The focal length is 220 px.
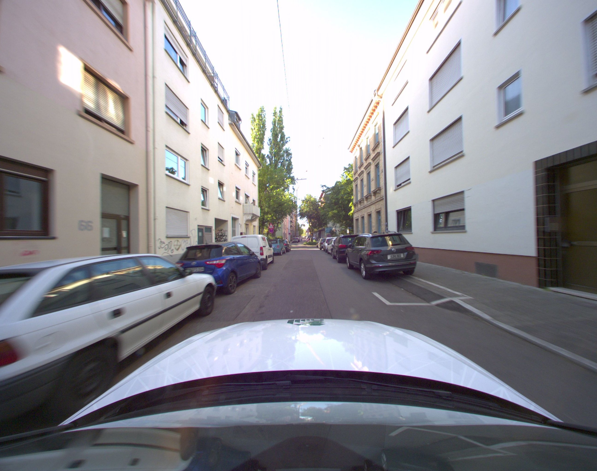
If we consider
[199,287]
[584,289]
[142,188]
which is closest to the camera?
[199,287]

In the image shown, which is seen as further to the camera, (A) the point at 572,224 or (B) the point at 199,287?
(A) the point at 572,224

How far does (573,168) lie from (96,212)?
41.9 feet

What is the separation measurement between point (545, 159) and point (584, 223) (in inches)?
73.4

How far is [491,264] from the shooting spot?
6919 millimetres

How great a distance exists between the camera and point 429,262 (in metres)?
10.4

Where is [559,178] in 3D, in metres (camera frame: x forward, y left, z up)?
(5.37, -6.18, 1.33)

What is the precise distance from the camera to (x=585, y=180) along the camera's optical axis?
533 cm

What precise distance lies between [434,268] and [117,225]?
39.5 feet

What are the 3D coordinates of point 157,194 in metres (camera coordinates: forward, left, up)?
(9.32, 6.05, 1.64)

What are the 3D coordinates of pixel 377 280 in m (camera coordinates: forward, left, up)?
(7.98, -2.67, -1.65)

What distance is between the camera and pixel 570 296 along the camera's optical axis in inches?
189

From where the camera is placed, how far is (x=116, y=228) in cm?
769

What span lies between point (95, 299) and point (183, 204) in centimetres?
1019

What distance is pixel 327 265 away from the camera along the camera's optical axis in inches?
489

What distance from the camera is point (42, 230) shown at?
18.3 feet

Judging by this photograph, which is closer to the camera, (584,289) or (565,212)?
(584,289)

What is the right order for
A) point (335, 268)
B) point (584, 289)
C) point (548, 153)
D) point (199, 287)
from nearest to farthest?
point (199, 287), point (584, 289), point (548, 153), point (335, 268)

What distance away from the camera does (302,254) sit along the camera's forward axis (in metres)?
20.8

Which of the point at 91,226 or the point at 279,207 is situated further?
the point at 279,207

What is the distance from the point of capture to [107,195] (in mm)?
7385

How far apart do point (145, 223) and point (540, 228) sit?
1222 cm

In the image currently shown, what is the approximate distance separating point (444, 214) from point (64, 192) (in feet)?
41.4
